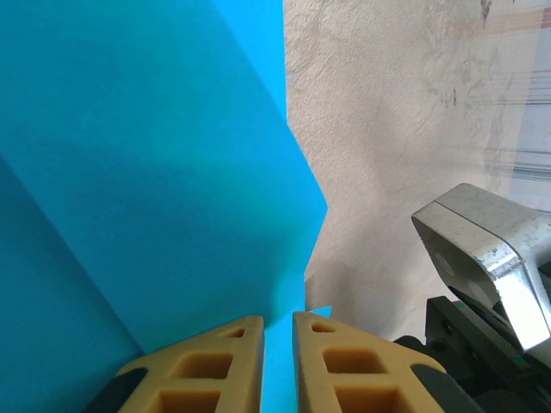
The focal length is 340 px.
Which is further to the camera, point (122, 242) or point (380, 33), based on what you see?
point (380, 33)

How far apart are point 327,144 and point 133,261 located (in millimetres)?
71

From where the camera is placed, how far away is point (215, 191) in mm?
78

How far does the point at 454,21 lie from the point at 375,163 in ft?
0.360

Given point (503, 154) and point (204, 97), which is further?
point (503, 154)

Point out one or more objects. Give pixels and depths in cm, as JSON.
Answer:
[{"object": "scuffed silver housing", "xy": [482, 250], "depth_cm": 9.2}, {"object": "paper plane", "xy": [155, 173], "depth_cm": 6.6}]

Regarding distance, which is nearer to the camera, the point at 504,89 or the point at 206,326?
the point at 206,326

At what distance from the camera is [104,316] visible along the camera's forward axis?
0.063 m

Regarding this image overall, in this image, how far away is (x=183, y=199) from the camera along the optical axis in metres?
0.072

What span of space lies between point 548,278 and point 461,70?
0.565ft

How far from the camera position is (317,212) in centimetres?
10.9

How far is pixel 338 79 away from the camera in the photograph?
10.9 centimetres

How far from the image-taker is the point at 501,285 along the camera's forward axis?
3.54 inches

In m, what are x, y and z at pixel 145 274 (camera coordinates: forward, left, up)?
(0.068, 0.026, -0.014)

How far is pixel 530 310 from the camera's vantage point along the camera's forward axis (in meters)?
0.092

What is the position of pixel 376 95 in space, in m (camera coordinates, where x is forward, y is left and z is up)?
(0.130, -0.041, 0.043)

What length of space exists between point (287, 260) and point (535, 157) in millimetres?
580

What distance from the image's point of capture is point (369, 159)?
0.136 meters
